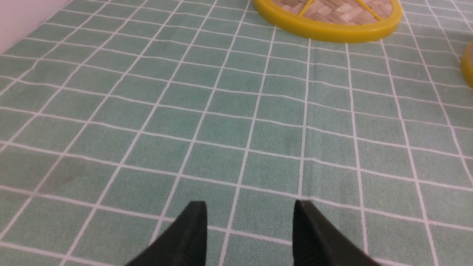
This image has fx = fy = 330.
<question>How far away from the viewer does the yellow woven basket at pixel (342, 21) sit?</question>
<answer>0.45 metres.</answer>
